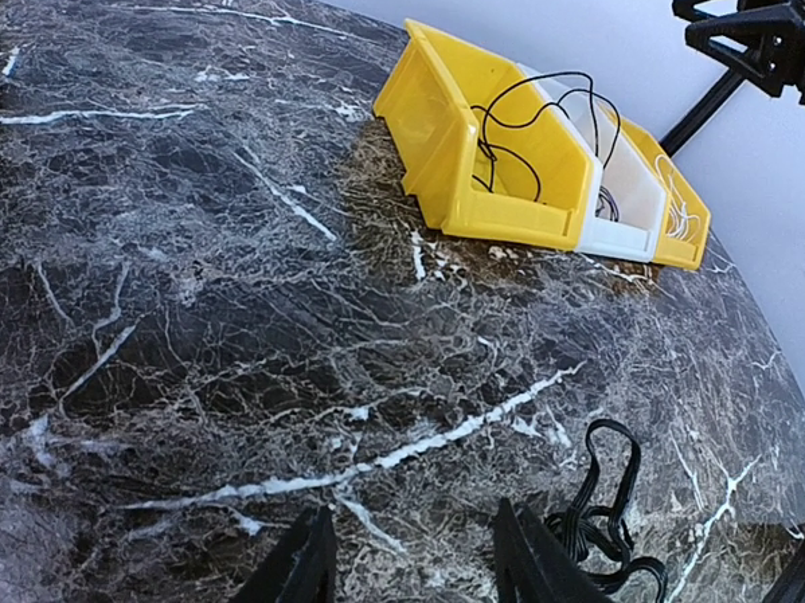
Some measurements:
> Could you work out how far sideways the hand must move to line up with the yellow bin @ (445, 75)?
2.2 cm to the right
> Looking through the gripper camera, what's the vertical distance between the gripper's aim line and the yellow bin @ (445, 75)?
9.6 cm up
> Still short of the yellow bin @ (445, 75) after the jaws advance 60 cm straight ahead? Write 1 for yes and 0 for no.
0
